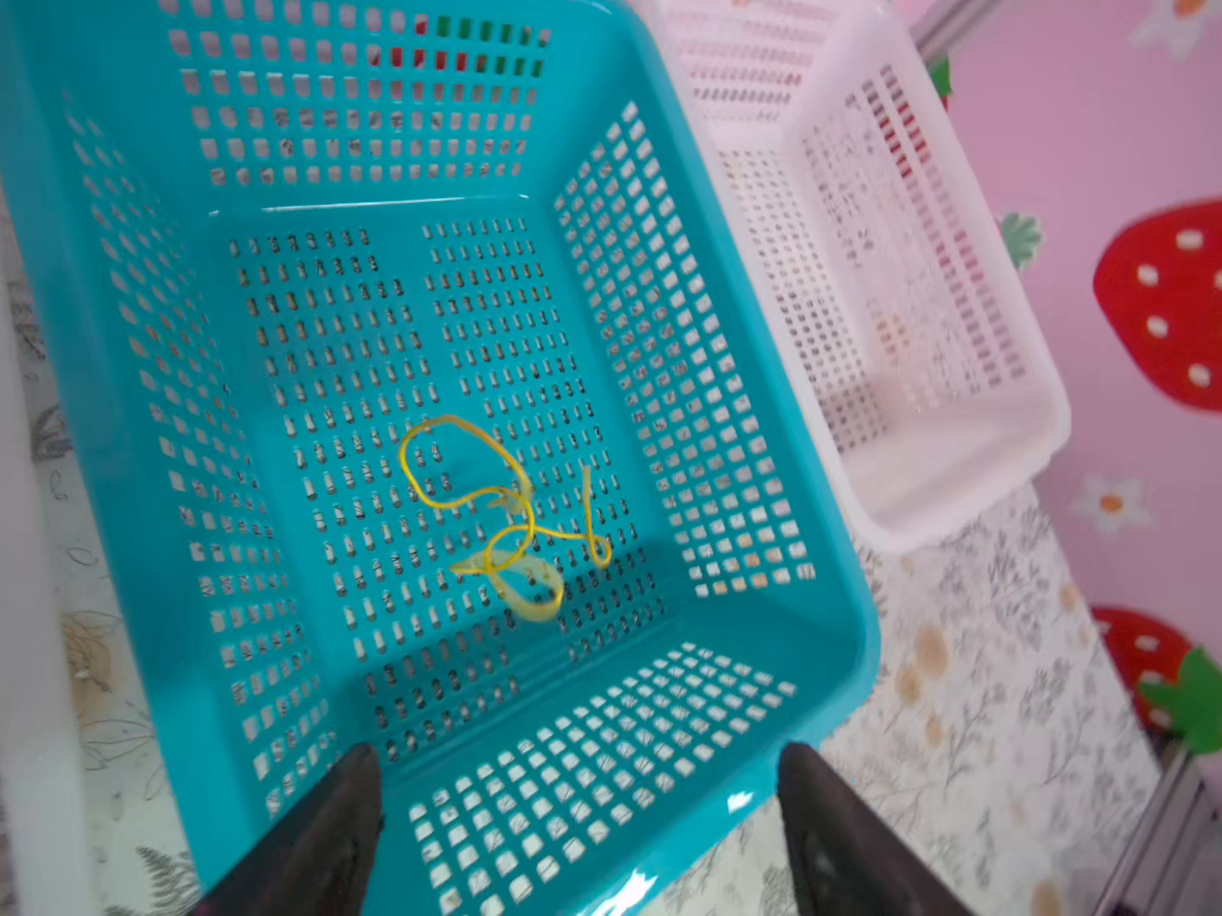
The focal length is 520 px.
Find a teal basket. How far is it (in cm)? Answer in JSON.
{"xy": [365, 212], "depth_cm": 28.8}
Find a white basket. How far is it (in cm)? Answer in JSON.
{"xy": [860, 218], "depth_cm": 43.4}
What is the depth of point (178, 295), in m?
0.21
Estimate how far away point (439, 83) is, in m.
0.26
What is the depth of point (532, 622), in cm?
27.8
